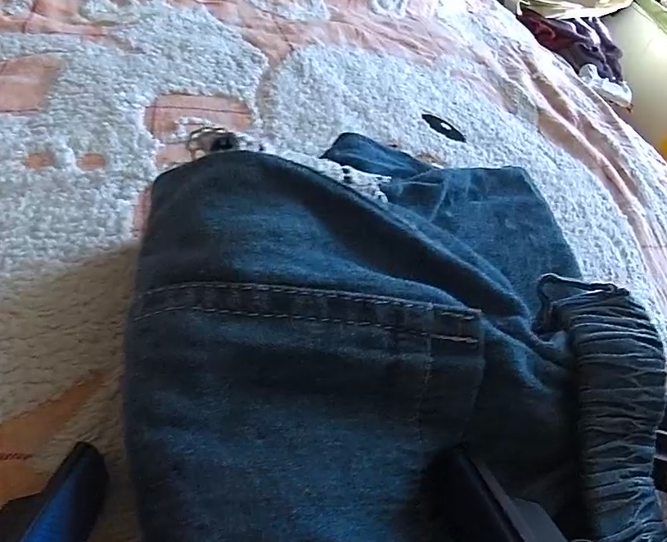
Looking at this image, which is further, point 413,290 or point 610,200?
point 610,200

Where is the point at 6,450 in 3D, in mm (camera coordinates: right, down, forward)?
(-78, 42, 97)

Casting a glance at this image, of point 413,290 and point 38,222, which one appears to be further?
point 38,222

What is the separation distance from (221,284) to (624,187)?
14.00 inches

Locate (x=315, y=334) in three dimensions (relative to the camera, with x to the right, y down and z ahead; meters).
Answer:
(-0.004, 0.013, 0.102)

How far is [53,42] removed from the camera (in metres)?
0.22

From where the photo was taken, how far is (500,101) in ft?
1.27

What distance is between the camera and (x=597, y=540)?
9.6 centimetres

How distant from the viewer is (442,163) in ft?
0.87

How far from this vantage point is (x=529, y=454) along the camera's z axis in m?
0.11

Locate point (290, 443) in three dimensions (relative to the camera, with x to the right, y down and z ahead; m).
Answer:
(-0.008, 0.033, 0.094)

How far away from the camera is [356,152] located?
0.20m

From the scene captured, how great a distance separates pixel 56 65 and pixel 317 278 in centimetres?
19.0

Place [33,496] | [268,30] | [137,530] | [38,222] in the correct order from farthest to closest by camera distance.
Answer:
[268,30]
[38,222]
[137,530]
[33,496]

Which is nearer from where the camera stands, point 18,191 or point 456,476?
point 456,476

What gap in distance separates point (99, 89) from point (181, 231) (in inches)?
5.30

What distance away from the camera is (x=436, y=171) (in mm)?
193

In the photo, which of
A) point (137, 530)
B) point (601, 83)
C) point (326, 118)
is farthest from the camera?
point (601, 83)

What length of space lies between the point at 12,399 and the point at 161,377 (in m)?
0.05

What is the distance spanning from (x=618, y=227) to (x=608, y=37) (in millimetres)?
1521

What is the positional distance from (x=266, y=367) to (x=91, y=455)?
0.146 ft

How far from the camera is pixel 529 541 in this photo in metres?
0.07

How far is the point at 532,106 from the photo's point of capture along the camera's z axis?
15.58 inches
